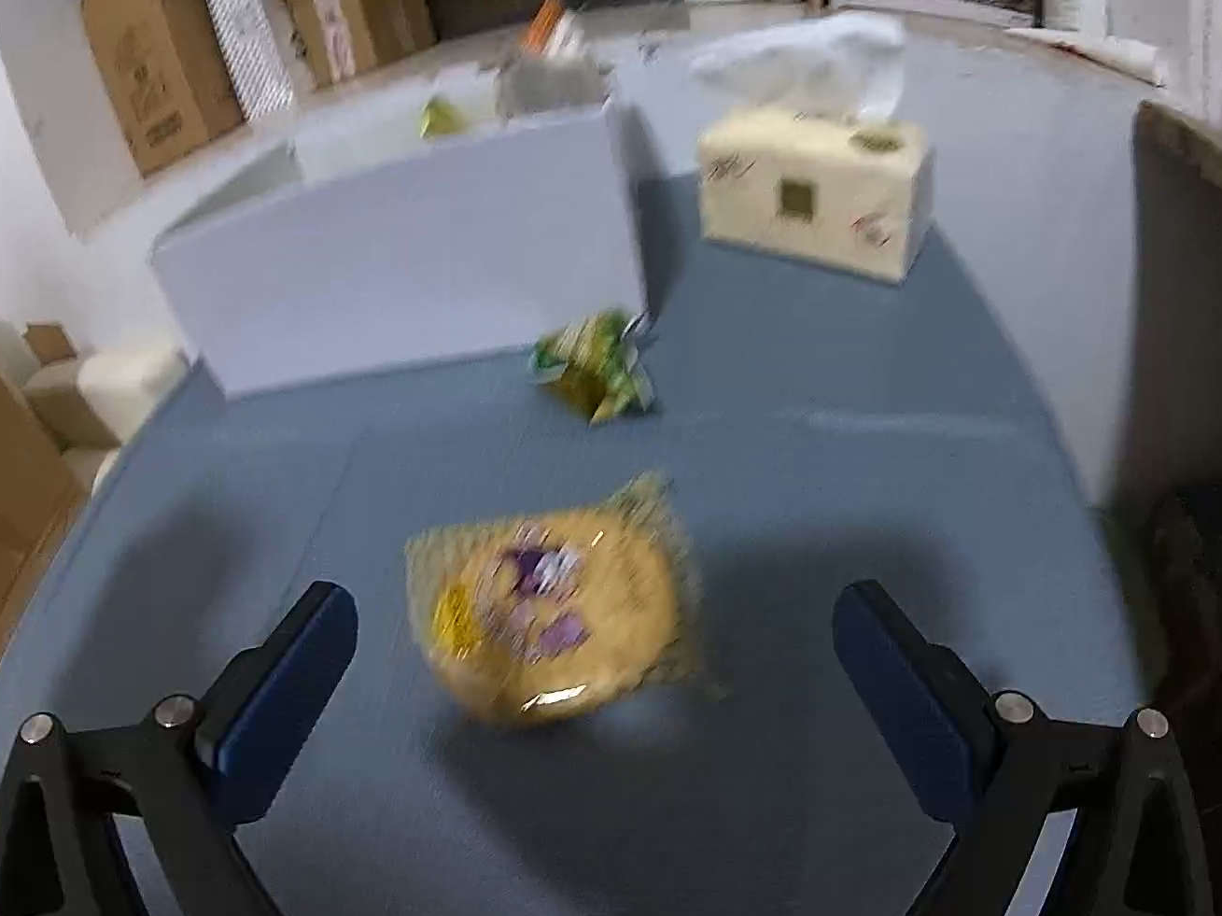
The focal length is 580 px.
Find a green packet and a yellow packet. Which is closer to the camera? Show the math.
Green packet: at (594, 373), depth ≈ 23.0 cm
Yellow packet: at (558, 606), depth ≈ 16.9 cm
Depths: 16.9 < 23.0
Closer: yellow packet
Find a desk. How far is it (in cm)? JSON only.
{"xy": [834, 485], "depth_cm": 20.5}
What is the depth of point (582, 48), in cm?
22.0
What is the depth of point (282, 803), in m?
0.14
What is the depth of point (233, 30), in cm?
59.8
